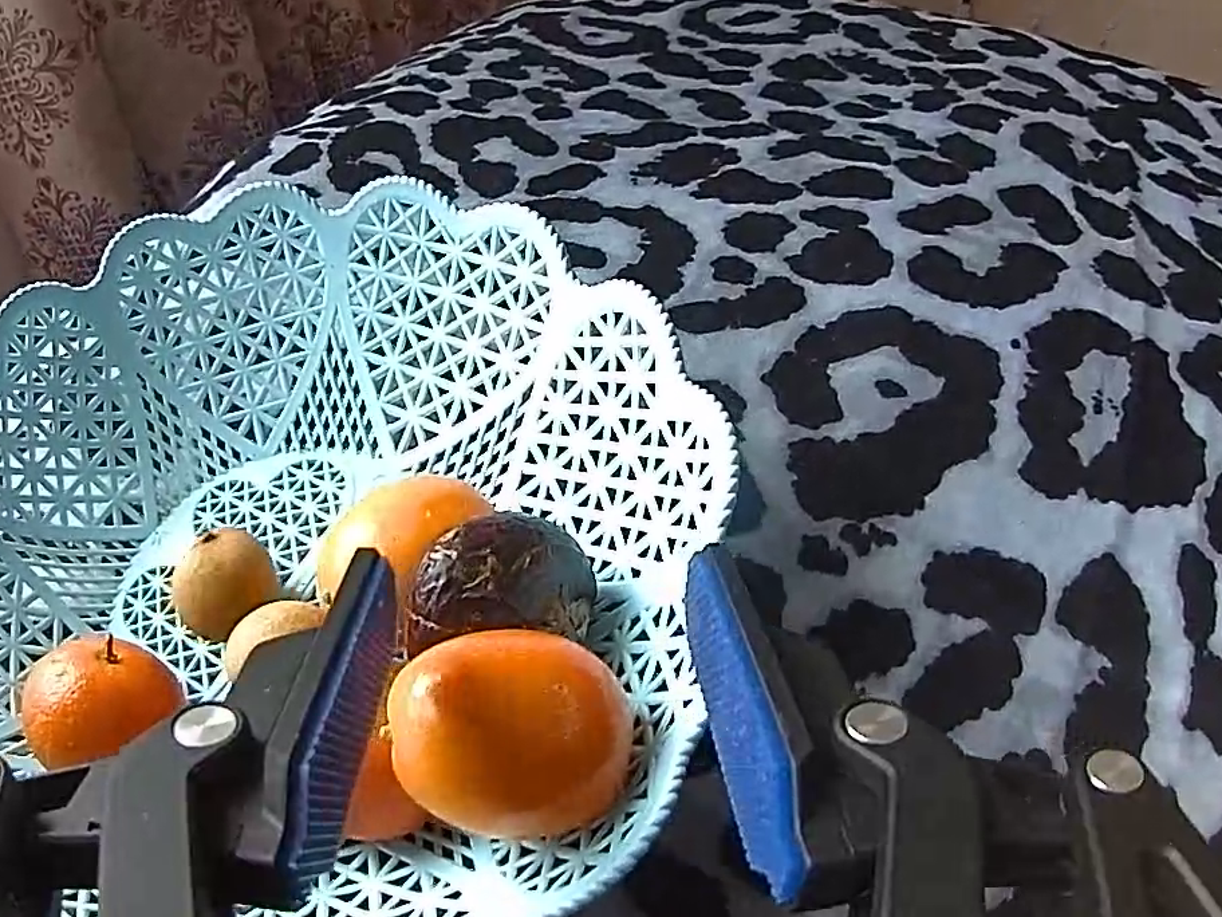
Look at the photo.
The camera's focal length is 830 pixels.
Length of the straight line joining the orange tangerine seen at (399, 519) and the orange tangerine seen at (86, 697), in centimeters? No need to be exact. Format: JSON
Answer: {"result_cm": 8}
